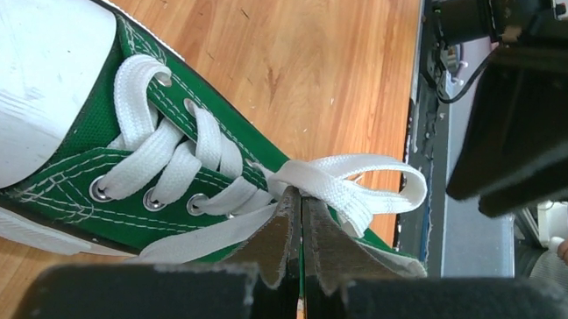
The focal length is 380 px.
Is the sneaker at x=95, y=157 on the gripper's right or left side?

left

